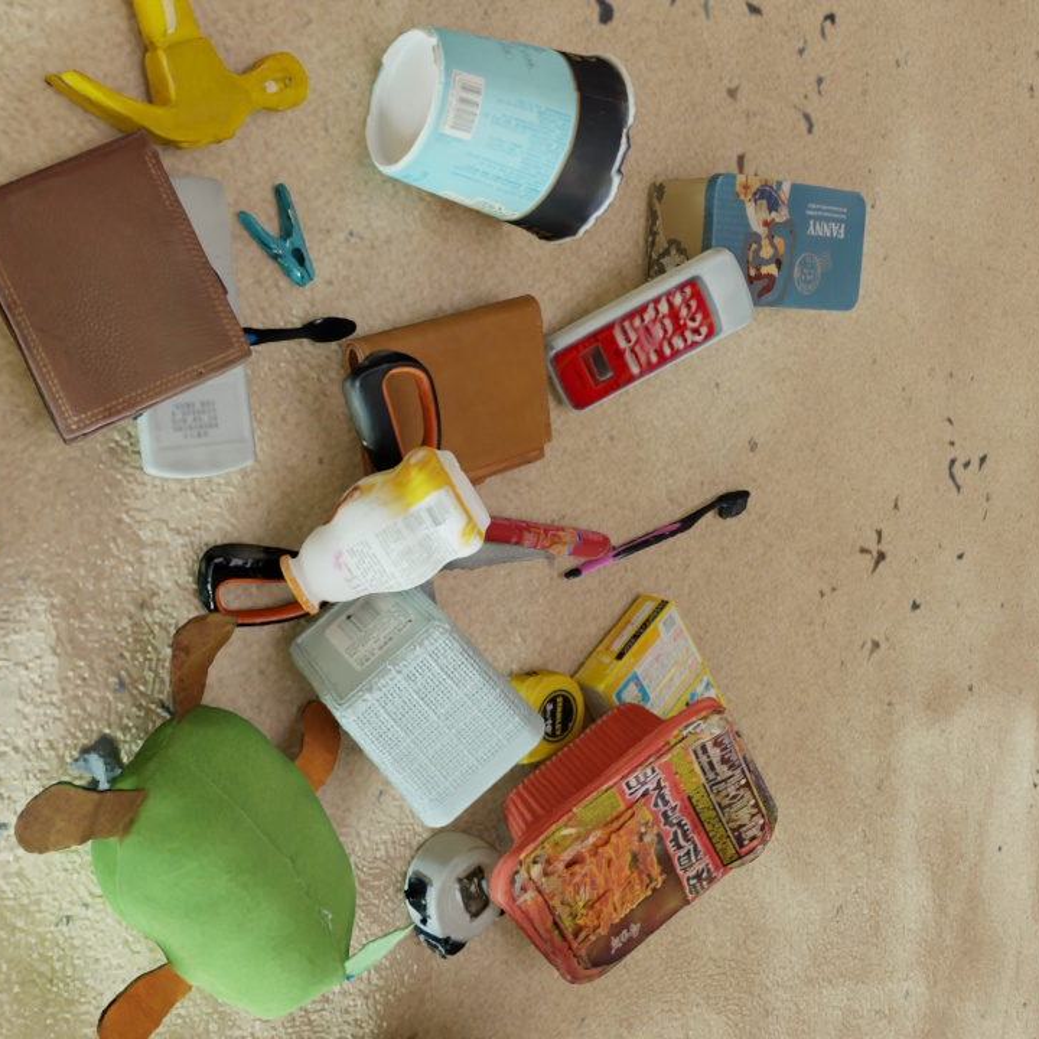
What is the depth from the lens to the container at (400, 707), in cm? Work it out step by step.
Edge pixels: (334, 605), (492, 786)
Physical span across the view ~ 13.4 cm
Apparent span = sqrt((492 - 334)**2 + (786 - 605)**2) = 240 px
Focal length ~ 1320 px
Distance from the camera = focal length * physical span / apparent span = 1320 * 13.4 / 240 = 73.7 cm
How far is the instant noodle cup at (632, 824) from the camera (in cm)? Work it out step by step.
Edge pixels: (505, 913), (739, 731)
Physical span across the view ~ 19.3 cm
Apparent span = sqrt((739 - 505)**2 + (913 - 731)**2) = 296 px
Distance from the camera = focal length * physical span / apparent span = 1320 * 19.3 / 296 = 86.1 cm
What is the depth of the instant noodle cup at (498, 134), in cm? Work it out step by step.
Edge pixels: (368, 105), (629, 149)
Physical span across the view ~ 14.7 cm
Apparent span = sqrt((629 - 368)**2 + (149 - 105)**2) = 265 px
Distance from the camera = focal length * physical span / apparent span = 1320 * 14.7 / 265 = 73.2 cm
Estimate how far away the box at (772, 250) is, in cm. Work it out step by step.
Edge pixels: (646, 225), (864, 253)
Physical span across the view ~ 15.2 cm
Apparent span = sqrt((864 - 646)**2 + (253 - 225)**2) = 220 px
Distance from the camera = focal length * physical span / apparent span = 1320 * 15.2 / 220 = 91.2 cm
